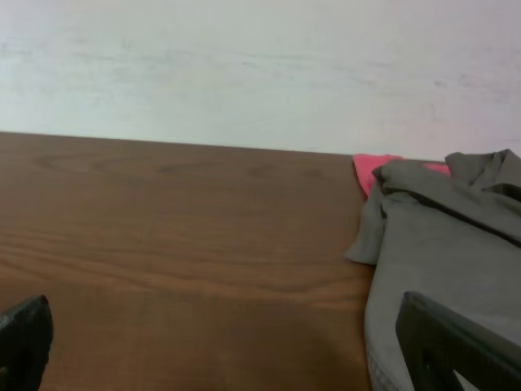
Sideways move to line up with the cloth at (465,239), please. (Unit: cm)
23.0 cm to the right
How far ahead of the fingertips is the cloth at (465,239), measured along the gripper's pointing direction? (Unit: cm)
~21.4 cm
